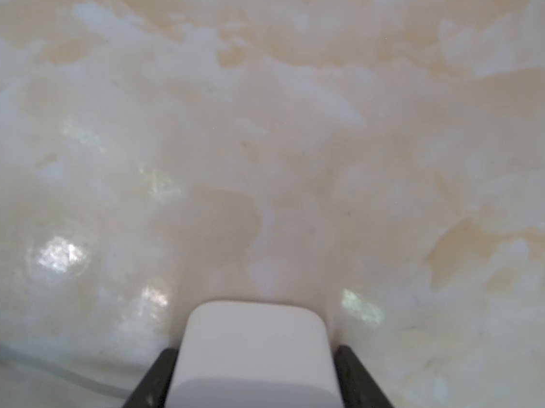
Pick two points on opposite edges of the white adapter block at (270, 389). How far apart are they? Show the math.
Physical span ≈ 3.7 cm
Endpoints: (168, 389), (338, 389)
Apparent span = 338 − 168 = 170 px
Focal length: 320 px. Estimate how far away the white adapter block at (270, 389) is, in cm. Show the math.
Distance = focal length × physical span ÷ apparent span = 320 × 3.7 ÷ 170 = 7.0 cm
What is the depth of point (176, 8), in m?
0.07
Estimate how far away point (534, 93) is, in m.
0.08
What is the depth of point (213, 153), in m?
0.08
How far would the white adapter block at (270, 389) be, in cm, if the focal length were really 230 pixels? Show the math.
Distance = focal length × physical span ÷ apparent span = 230 × 3.7 ÷ 170 = 5.0 cm
